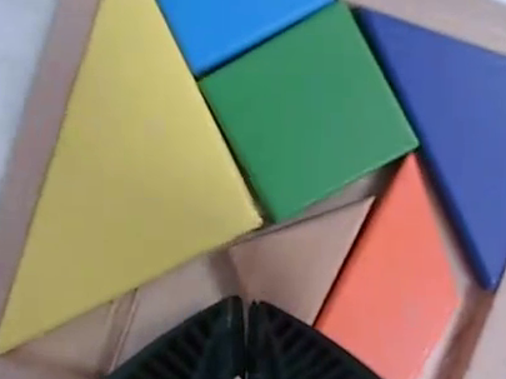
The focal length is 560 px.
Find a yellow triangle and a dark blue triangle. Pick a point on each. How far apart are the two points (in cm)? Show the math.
Yellow triangle: pixel (143, 193), depth: about 12.4 cm
Dark blue triangle: pixel (484, 109), depth: about 12.0 cm
Difference in the image plane: about 7.5 cm
Depth difference = 12.4 - 12.0 = 0.4 cm
Total distance = sqrt(difference in the image plane^2 + depth difference^2) = sqrt(7.5^2 + 0.4^2) = 7.5 cm
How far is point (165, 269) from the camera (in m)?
0.125
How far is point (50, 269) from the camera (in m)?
0.127
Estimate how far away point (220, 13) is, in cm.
12.1
